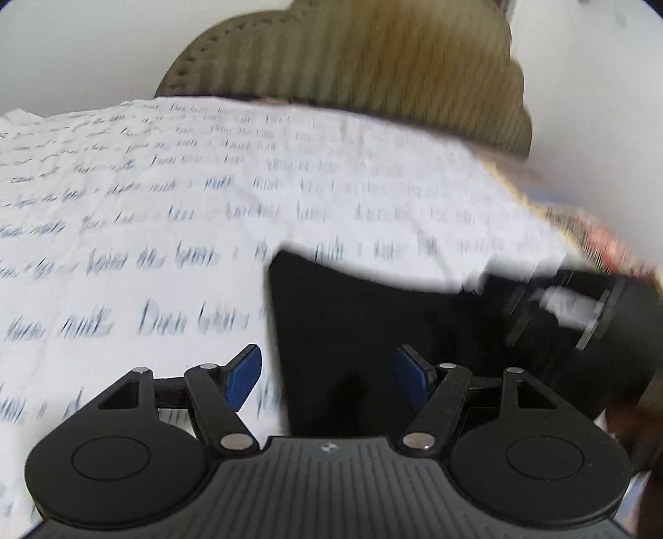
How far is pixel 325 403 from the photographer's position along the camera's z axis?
0.577ft

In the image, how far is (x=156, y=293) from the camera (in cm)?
20.6

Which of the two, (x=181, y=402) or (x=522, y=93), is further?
(x=522, y=93)

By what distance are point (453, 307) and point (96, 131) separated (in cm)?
58.7

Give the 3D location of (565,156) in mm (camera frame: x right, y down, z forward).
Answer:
(1462, -729, 1383)

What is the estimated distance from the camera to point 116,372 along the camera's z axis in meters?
0.152

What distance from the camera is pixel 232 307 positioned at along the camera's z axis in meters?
0.219

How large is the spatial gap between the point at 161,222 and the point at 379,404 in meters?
0.248

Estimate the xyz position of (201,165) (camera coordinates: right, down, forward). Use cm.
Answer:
(-16.4, -14.0, 35.9)

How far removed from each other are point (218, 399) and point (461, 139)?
1518mm

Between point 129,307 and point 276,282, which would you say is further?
point 276,282

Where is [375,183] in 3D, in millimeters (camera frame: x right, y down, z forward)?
(70, -135, 441)

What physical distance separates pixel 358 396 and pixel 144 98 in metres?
1.128

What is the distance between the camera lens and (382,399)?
18.2 centimetres

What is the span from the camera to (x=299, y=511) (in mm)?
41

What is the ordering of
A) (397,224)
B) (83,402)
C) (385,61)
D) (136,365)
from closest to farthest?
(83,402), (136,365), (397,224), (385,61)

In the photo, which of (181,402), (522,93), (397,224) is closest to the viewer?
(181,402)

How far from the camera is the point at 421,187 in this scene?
18.73 inches

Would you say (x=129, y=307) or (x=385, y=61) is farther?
(x=385, y=61)

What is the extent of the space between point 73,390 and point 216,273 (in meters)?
0.145

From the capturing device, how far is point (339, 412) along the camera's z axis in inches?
6.73

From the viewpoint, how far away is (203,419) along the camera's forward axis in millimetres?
67

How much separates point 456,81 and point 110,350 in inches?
58.38
